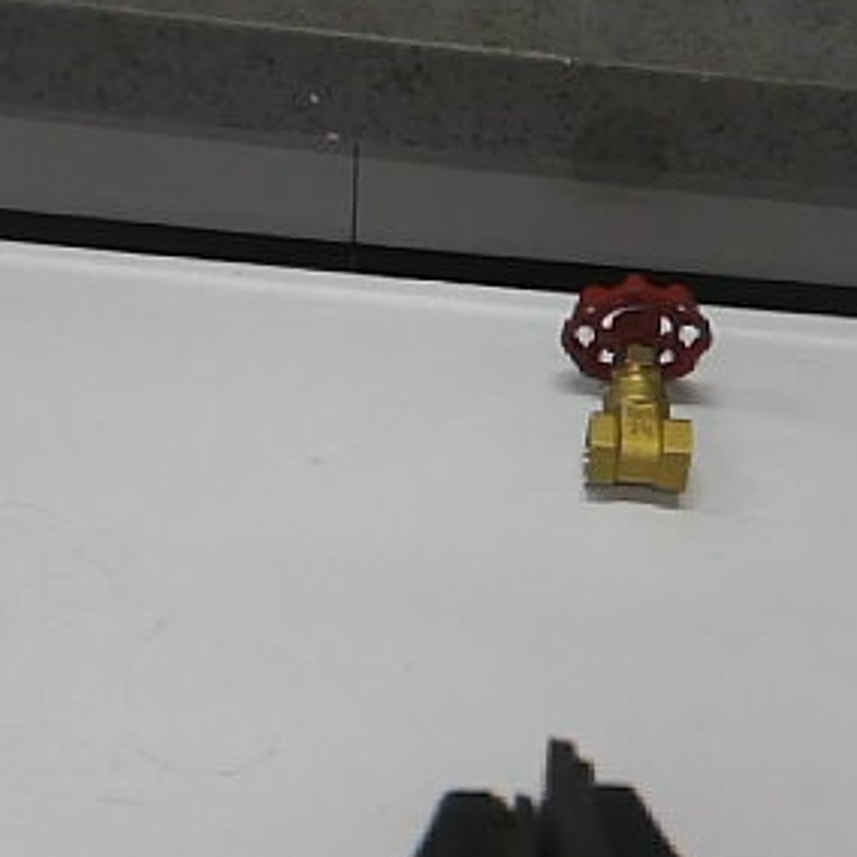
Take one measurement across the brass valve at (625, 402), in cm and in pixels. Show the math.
Real size ≈ 7.1 cm
Edges: (613, 484), (645, 282)
Size in the image = √((645 − 613)² + (484 − 282)²) = 205 px
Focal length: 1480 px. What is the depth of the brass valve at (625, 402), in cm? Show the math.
Distance = focal length × real size / size in the image = 1480 × 7.1 / 205 = 51.3 cm
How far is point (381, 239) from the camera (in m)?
0.57
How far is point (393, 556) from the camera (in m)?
0.46
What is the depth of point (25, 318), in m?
0.54
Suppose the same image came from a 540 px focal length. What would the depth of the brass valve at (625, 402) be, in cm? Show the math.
Distance = focal length × real size / size in the image = 540 × 7.1 / 205 = 18.7 cm
